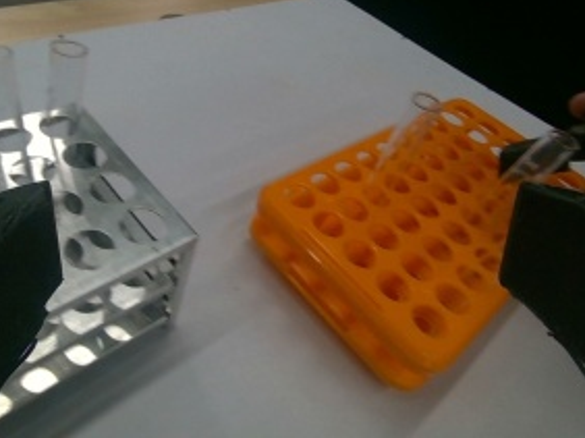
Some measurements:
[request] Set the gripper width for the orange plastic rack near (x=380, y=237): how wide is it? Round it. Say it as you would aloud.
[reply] Twelve centimetres
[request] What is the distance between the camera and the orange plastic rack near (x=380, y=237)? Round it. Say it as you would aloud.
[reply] Twenty-five centimetres
